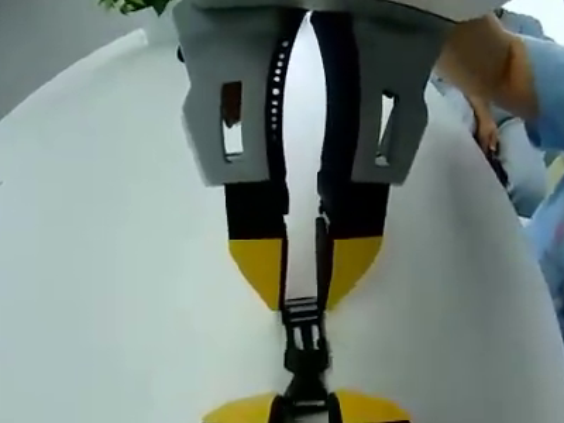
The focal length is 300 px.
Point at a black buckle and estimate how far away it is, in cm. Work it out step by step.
Position in the image: (306, 356)
Edge pixels: (285, 356), (329, 355)
Size in pixels = √((329 - 285)² + (356 - 355)²) = 44 px
Real size ≈ 1.9 cm
Depth = focal length × real size / size in pixels = 300 × 1.9 / 44 = 13.0 cm
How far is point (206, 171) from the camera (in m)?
0.084
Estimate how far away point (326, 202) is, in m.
0.102
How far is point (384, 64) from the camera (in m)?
0.069
